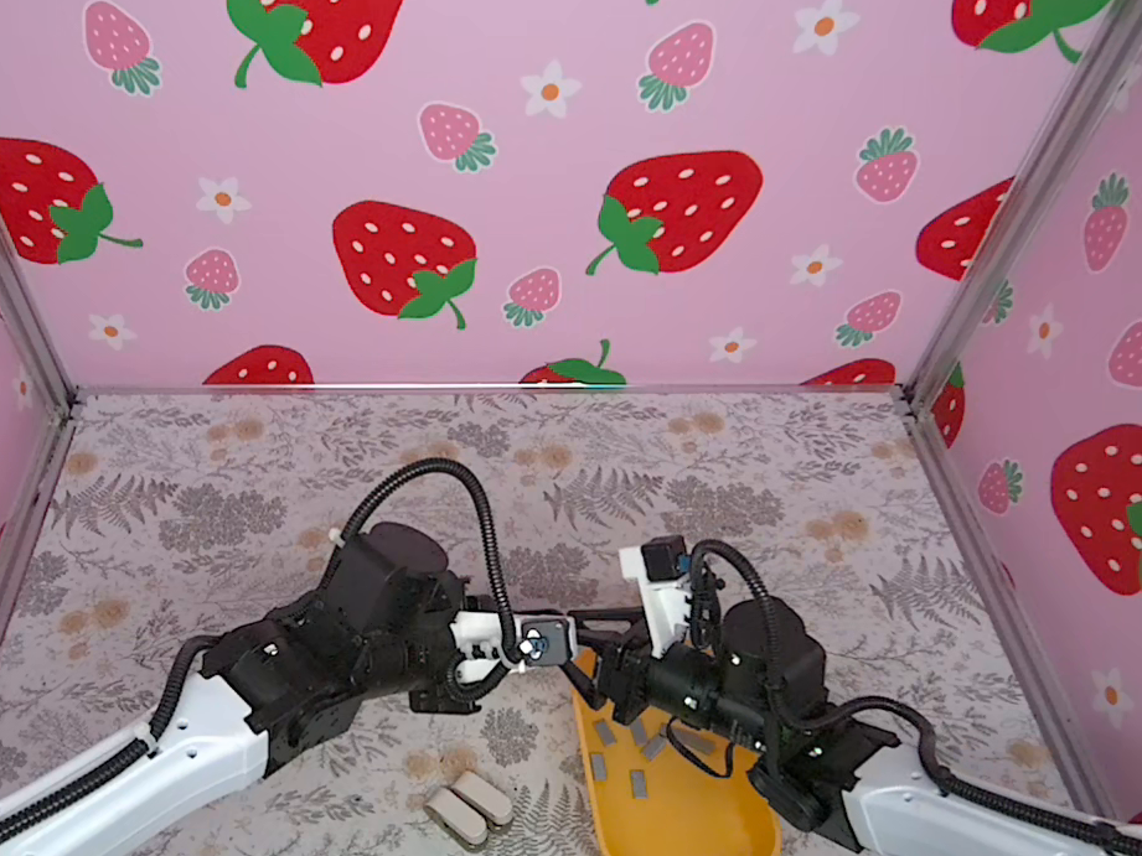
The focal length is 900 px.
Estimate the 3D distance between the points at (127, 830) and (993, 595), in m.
1.019
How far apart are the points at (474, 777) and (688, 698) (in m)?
0.260
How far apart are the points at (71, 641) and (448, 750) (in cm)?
43.4
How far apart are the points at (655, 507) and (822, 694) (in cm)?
48.0
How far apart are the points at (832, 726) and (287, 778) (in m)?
0.516
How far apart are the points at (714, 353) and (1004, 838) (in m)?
0.813
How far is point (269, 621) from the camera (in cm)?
58.2
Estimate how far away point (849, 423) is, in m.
1.209
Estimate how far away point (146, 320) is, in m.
1.187
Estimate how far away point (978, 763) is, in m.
0.909
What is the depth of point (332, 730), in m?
0.572
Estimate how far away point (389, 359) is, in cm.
123.6
